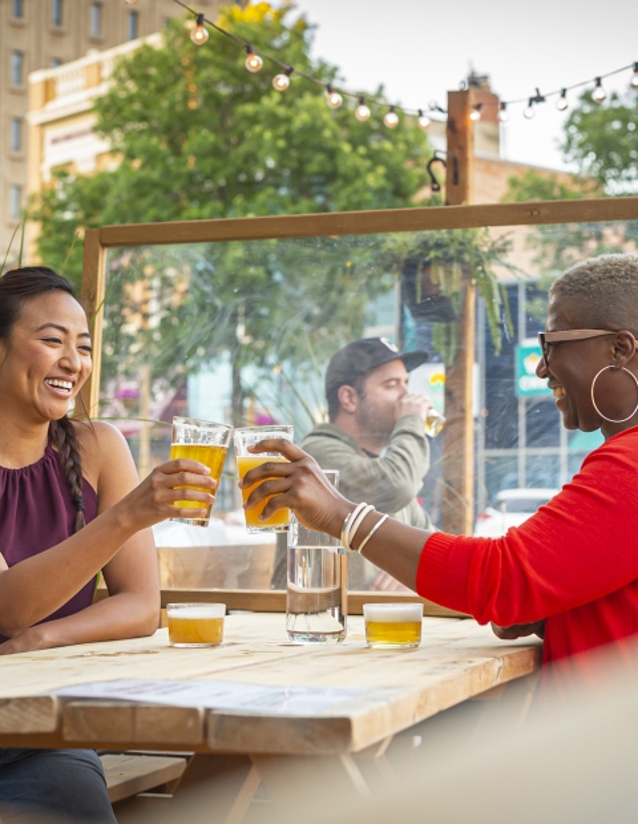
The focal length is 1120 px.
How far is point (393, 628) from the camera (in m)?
2.338
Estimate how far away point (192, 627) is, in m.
2.404
